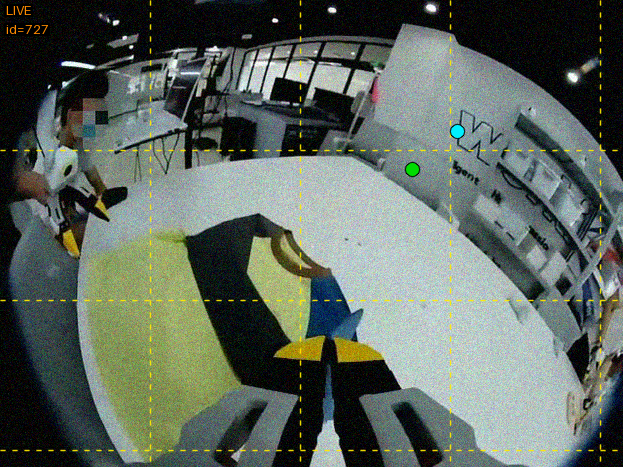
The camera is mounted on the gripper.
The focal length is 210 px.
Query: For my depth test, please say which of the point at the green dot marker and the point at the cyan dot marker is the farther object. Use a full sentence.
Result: Comparing the point at the cyan dot marker and the point at the green dot marker, the more distant object is the point at the cyan dot marker.
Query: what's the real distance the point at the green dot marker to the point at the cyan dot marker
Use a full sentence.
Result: Measured in 3D, the distance from the point at the green dot marker to the point at the cyan dot marker is 133 centimetres.
